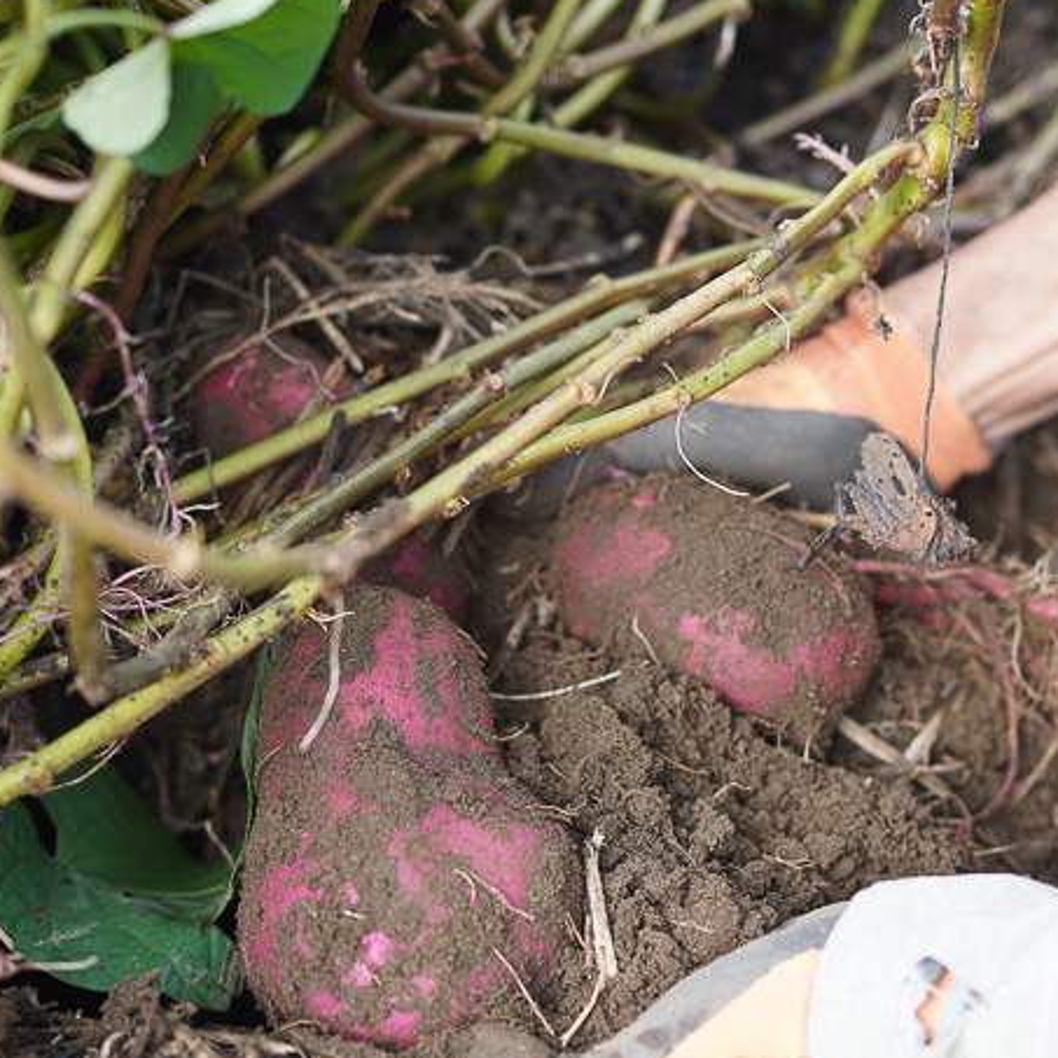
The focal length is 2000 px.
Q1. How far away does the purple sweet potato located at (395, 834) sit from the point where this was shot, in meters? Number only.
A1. 0.637

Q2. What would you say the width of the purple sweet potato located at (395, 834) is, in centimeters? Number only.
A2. 10.4

